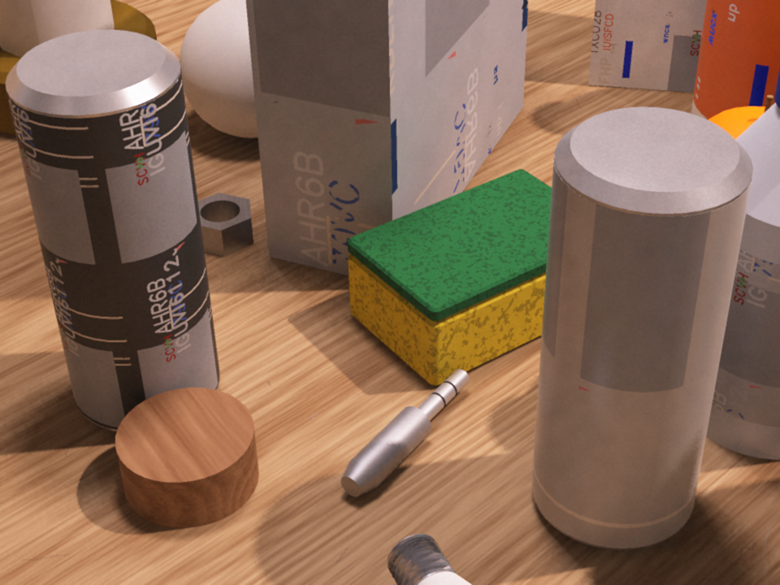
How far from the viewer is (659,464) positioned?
0.38 meters

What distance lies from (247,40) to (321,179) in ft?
0.35

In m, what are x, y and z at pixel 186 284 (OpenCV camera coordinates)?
(-0.068, -0.003, 0.423)

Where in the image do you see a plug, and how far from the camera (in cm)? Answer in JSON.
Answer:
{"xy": [398, 439], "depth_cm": 43.0}

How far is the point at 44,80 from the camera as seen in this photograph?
0.38 meters

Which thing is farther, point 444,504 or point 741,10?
point 741,10

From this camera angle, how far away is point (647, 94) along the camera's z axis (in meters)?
0.65

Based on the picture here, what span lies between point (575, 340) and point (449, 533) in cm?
8.9

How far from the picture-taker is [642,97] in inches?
25.35

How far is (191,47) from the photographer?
583 millimetres

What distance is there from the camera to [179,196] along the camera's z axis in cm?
40.4

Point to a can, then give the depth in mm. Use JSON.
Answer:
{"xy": [116, 216], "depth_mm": 393}

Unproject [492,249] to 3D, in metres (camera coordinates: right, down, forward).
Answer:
(0.038, -0.016, 0.475)

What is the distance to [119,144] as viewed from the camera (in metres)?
0.38

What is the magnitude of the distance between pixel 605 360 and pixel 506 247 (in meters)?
0.13

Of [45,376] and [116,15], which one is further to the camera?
[116,15]

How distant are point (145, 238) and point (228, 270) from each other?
0.13 metres

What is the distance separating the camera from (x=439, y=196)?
1.792 feet

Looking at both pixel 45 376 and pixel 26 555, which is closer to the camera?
pixel 26 555
